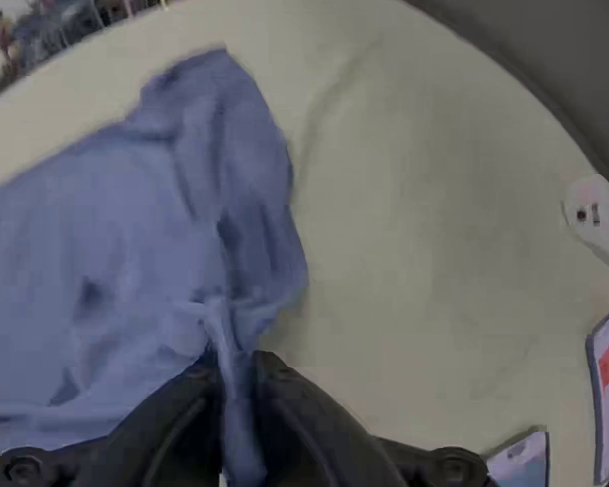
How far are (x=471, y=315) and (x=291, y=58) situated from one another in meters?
0.429

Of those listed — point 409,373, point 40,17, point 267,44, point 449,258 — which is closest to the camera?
point 409,373

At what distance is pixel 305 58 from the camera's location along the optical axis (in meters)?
0.402

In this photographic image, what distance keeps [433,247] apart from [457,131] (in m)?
0.166

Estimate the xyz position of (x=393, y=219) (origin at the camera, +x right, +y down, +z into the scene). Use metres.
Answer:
(0.080, -0.021, 0.252)

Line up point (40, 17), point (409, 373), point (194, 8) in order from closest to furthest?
1. point (409, 373)
2. point (194, 8)
3. point (40, 17)

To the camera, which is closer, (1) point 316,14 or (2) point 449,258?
(2) point 449,258

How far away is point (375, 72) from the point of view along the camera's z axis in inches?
14.52

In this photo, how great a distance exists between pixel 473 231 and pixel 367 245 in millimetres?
104

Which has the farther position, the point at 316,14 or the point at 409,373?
the point at 316,14

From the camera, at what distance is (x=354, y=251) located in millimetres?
240

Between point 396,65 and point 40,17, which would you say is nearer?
point 396,65

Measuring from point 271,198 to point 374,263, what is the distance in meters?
0.106

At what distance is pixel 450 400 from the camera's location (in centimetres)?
18.0

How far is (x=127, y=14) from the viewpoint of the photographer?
206.0 centimetres

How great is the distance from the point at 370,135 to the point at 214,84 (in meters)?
0.232

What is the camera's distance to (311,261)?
0.238 meters

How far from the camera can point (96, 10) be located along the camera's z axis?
1.608 meters

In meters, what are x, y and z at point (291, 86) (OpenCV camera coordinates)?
(-0.009, -0.216, 0.362)

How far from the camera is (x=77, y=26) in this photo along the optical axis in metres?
1.579

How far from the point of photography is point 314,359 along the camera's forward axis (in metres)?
0.201

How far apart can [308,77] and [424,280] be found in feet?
1.036

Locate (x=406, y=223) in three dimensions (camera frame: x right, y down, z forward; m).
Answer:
(0.091, -0.017, 0.249)
